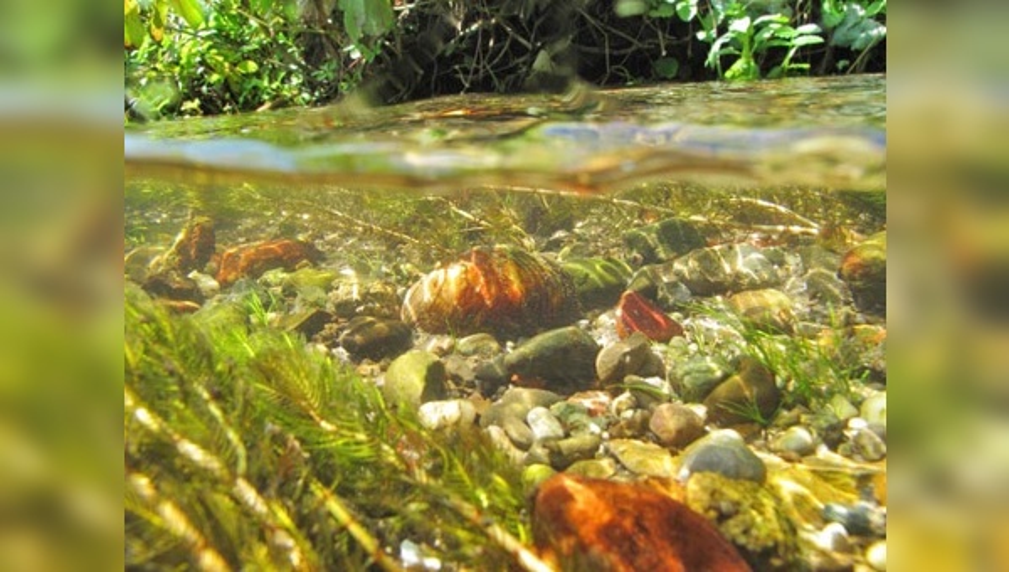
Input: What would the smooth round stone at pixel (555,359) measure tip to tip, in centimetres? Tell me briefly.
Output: About 9.8 cm, I think.
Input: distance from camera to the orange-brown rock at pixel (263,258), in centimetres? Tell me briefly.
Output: 109.7 cm or so.
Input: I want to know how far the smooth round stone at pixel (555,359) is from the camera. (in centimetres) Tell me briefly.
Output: I'd say 105.2 cm.
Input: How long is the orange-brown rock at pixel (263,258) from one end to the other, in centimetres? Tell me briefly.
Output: Estimated 11.2 cm.
